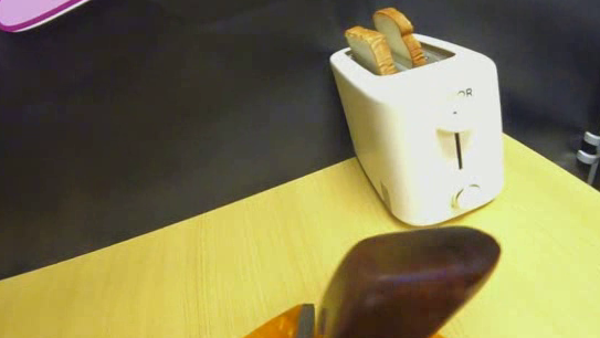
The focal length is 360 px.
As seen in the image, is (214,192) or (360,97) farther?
(214,192)

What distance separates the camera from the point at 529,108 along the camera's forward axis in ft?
1.479

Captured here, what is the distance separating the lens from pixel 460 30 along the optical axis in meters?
0.391

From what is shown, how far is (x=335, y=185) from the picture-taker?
1.454 feet

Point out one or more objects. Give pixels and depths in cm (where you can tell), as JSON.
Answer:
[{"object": "pale wooden desk", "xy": [147, 304], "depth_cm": 35.1}, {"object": "dark wooden spoon", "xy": [393, 304]}]

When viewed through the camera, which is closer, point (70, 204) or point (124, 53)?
point (124, 53)

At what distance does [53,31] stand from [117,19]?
2.64 inches

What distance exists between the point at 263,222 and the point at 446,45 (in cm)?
30.4

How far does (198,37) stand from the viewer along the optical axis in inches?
12.73

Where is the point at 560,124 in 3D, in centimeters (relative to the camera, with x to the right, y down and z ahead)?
(42.0, -8.0, 46.1)

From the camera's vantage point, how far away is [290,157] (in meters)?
0.457

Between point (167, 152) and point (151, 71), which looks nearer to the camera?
point (151, 71)

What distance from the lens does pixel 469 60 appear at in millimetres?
265

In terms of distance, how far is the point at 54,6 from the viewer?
23.0 cm

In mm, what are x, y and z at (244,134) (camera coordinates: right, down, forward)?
(-66, -46, 416)

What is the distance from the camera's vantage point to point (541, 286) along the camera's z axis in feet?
0.749

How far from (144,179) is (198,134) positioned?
9.7cm

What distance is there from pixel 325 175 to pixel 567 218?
30.0 centimetres
